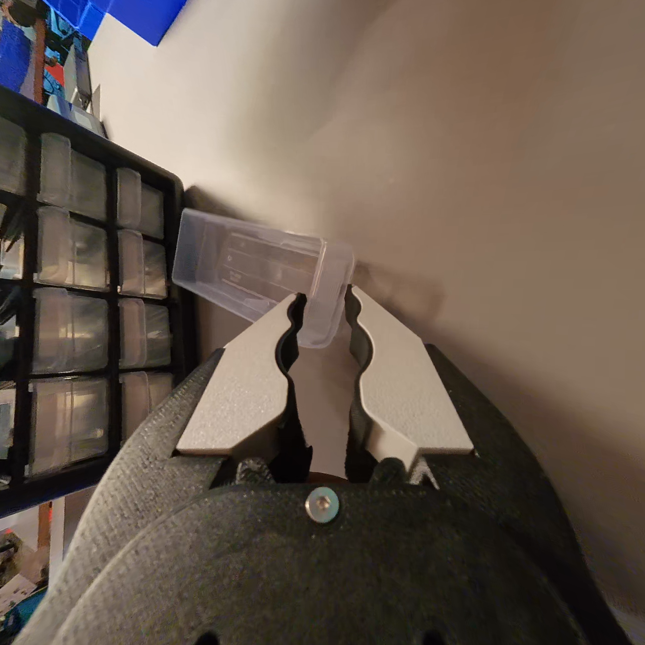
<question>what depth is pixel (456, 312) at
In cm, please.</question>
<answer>13.5</answer>
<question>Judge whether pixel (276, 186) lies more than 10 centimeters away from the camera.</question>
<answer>Yes.</answer>
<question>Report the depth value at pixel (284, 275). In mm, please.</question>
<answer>200</answer>
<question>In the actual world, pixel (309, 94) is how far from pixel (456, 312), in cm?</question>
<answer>19.1</answer>
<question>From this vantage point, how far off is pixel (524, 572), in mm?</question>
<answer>43</answer>
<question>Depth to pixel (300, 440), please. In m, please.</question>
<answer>0.180</answer>
